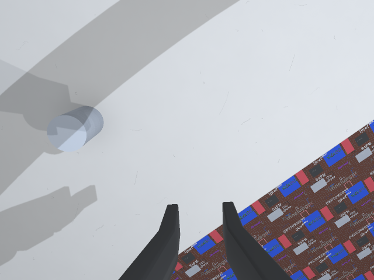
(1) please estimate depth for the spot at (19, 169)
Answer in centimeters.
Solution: 41 centimeters.
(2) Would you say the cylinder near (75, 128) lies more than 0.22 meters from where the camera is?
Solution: Yes.
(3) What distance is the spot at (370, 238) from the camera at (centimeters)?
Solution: 136 centimeters.
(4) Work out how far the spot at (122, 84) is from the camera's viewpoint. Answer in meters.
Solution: 0.38 meters.
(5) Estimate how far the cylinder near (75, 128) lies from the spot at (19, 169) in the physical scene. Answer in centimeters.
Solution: 16 centimeters.
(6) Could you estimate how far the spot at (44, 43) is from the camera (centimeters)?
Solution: 37 centimeters.
